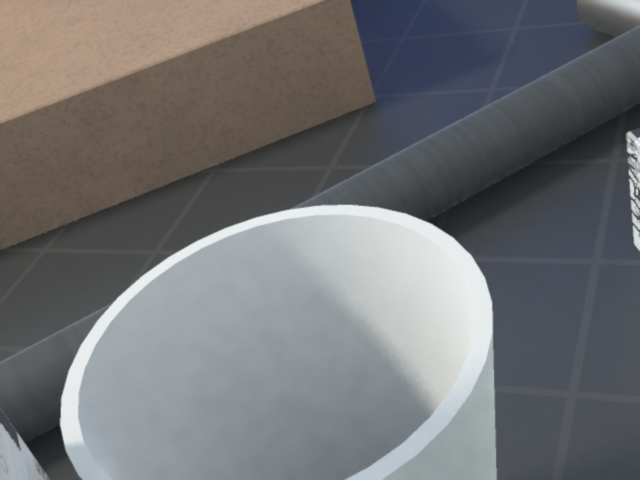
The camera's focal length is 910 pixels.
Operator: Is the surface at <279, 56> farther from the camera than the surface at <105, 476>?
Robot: yes
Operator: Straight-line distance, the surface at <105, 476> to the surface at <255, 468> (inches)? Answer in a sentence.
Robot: The distance is about 2.6 inches.
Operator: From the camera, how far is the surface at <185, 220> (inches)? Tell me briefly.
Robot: 13.8 inches from the camera.
